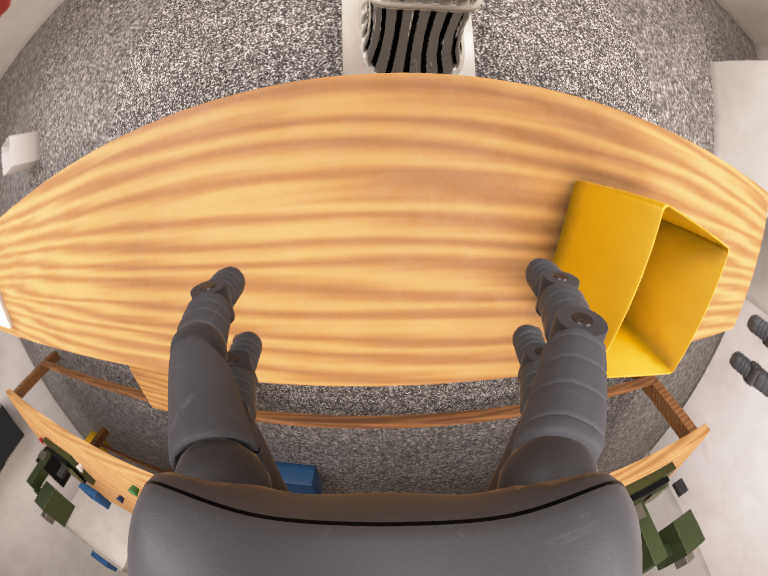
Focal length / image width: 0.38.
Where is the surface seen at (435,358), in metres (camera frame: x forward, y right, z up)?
(0.487, 0.088, -0.121)

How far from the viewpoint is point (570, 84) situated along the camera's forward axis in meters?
0.908

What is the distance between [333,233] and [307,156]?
0.367 ft

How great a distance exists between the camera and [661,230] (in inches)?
13.68

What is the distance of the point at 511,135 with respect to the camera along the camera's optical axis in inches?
13.05

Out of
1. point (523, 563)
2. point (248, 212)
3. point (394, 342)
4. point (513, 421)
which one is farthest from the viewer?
point (513, 421)

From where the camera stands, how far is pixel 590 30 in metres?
0.756

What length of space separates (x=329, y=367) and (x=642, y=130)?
0.693 m

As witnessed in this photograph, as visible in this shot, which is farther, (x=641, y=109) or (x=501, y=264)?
(x=641, y=109)

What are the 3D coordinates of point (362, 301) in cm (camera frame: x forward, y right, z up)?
(44.0, -3.2, -2.0)

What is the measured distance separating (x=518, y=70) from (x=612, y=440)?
330.3 cm

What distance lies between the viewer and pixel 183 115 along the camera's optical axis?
30.9cm

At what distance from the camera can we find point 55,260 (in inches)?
15.75

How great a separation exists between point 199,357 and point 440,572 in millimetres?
68

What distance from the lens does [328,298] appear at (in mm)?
438

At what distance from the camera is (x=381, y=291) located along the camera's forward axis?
43.2 cm

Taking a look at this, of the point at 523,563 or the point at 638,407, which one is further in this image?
the point at 638,407

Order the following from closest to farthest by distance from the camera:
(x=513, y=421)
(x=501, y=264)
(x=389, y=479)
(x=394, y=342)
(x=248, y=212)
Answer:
(x=248, y=212), (x=501, y=264), (x=394, y=342), (x=513, y=421), (x=389, y=479)

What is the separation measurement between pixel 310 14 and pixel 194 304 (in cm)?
136.9

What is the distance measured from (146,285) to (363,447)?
1.893 m

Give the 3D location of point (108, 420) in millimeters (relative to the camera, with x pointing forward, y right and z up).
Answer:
(2110, -3263, -1569)

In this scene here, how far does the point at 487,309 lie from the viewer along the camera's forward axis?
44.5cm
